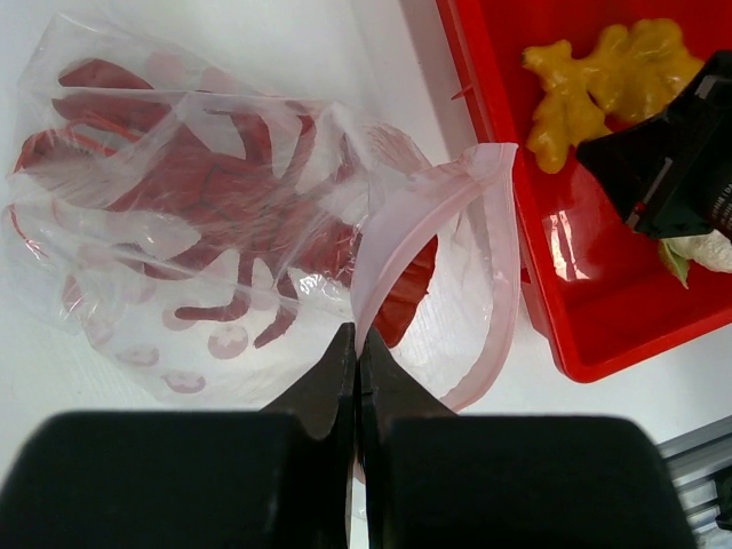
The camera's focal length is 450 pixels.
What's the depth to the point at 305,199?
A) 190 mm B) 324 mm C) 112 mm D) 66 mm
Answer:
B) 324 mm
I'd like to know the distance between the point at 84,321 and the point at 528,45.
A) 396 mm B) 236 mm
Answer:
A) 396 mm
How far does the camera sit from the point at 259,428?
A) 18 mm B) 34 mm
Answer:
B) 34 mm
